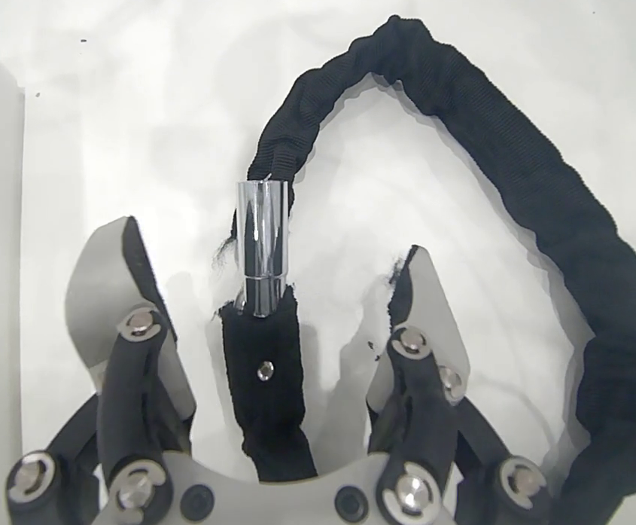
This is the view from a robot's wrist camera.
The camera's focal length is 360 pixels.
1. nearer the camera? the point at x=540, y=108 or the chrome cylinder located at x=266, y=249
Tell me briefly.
The closer one is the chrome cylinder located at x=266, y=249.
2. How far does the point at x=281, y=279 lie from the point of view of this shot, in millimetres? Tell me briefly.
I'd estimate 134 millimeters.
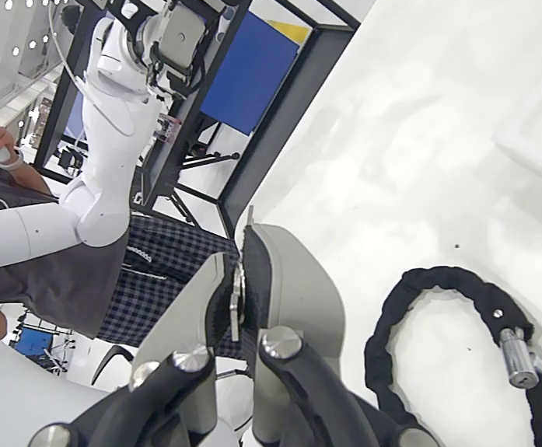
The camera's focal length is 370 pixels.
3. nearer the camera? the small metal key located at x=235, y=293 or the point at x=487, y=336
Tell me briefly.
The closer one is the small metal key located at x=235, y=293.
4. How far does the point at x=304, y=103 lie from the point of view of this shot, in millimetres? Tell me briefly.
I'd estimate 1179 millimeters.
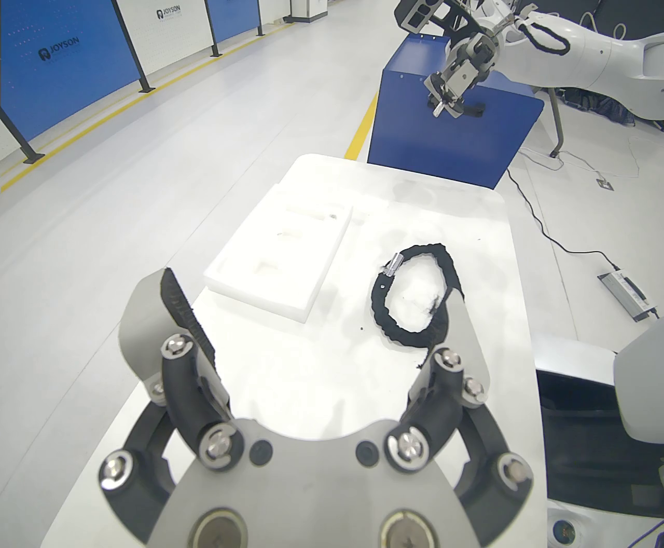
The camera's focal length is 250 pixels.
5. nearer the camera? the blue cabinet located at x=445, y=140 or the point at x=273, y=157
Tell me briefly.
The closer one is the blue cabinet located at x=445, y=140.
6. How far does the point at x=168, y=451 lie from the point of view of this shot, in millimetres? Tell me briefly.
I'd estimate 316 millimeters.
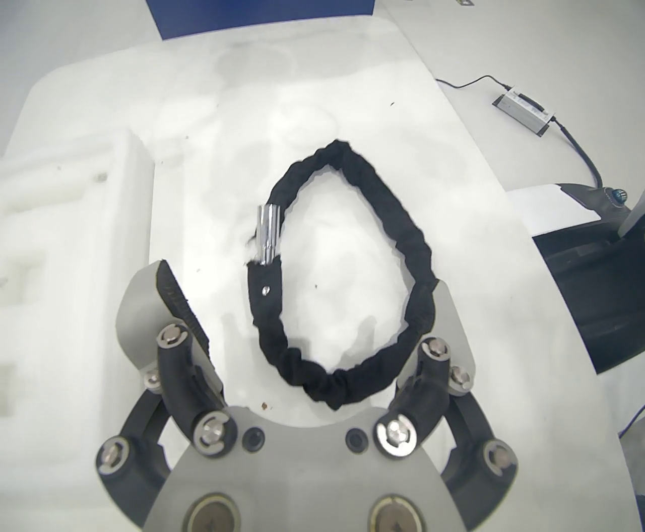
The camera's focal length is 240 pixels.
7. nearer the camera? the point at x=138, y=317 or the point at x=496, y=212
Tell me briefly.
The closer one is the point at x=138, y=317.
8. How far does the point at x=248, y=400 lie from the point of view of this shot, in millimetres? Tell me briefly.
I'd estimate 189 millimeters.
